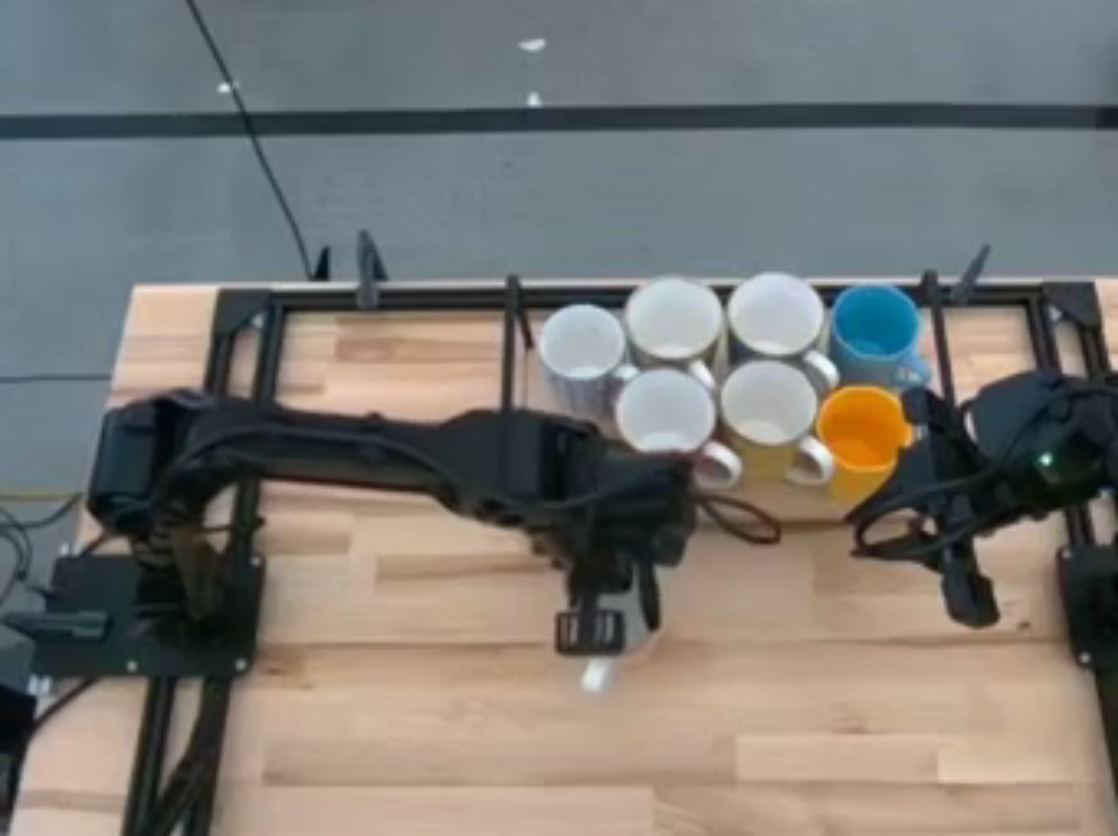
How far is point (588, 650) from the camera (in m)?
0.814
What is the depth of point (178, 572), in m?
0.845
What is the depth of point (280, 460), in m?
0.656
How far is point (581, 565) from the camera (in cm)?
81.9
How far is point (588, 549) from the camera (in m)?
0.794
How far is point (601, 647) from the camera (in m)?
0.810
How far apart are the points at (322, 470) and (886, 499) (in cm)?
41.7
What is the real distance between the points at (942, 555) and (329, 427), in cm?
43.9
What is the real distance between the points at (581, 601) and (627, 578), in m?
0.046
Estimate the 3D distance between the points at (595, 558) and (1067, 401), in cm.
36.4
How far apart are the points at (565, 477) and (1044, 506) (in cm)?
33.3
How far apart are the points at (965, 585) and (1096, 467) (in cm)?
11.8
